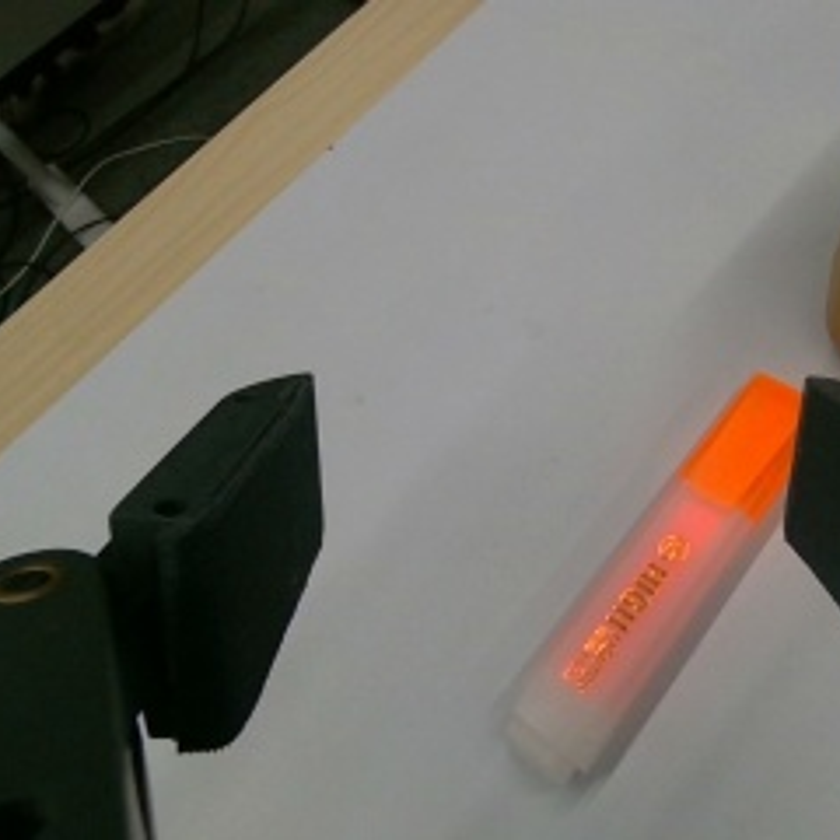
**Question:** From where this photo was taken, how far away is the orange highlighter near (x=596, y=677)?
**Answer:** around 184mm

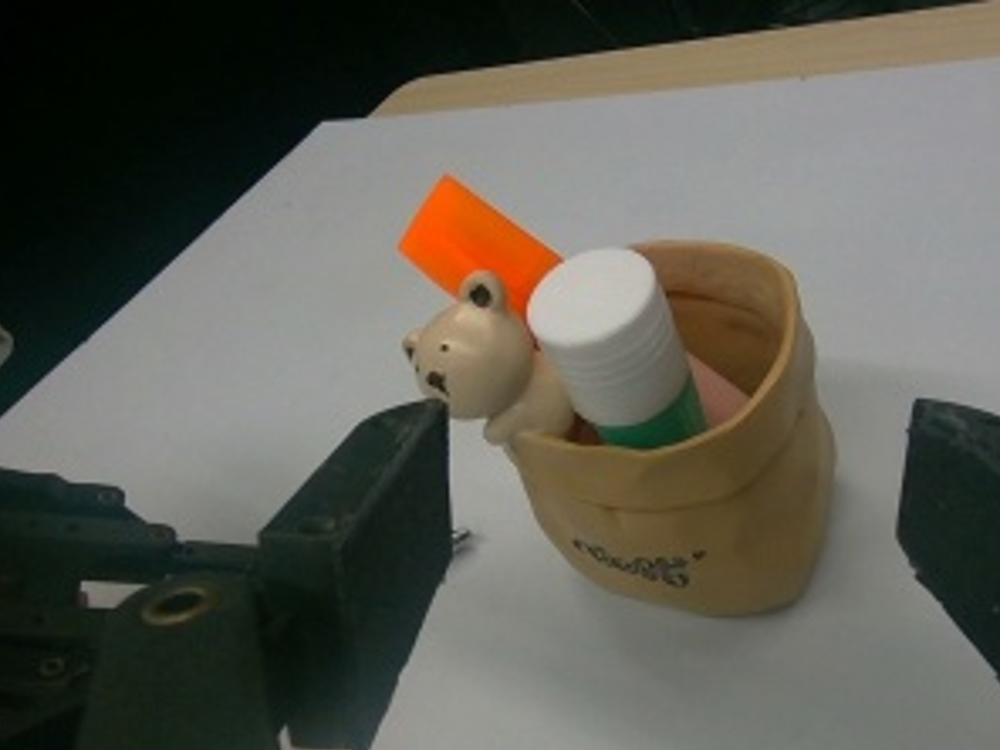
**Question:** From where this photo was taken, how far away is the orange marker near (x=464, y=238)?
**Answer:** around 163mm

